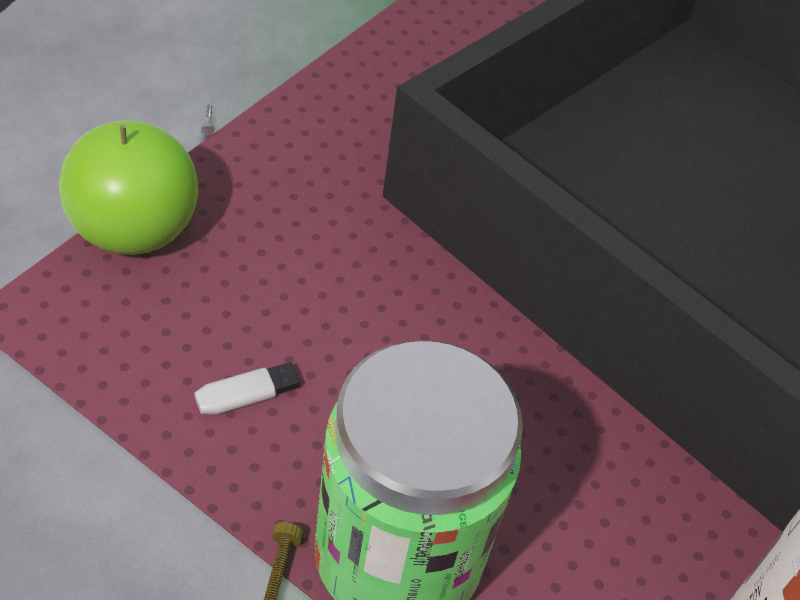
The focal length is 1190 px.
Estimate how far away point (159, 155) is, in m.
0.54
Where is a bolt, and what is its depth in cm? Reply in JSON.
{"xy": [207, 125], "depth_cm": 62.1}
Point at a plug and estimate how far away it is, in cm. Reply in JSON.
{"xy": [246, 389], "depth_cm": 52.2}
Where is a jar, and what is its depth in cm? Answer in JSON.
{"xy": [416, 474], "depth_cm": 38.8}
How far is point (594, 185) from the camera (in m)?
0.63
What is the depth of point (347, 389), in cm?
40.6
